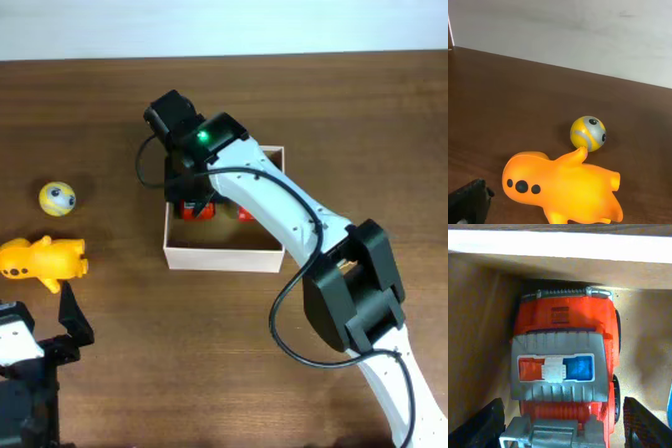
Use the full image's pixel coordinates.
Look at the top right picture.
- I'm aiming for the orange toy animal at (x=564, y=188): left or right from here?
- left
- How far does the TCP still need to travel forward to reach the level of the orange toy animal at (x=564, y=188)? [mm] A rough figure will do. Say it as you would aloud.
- eighty-eight millimetres
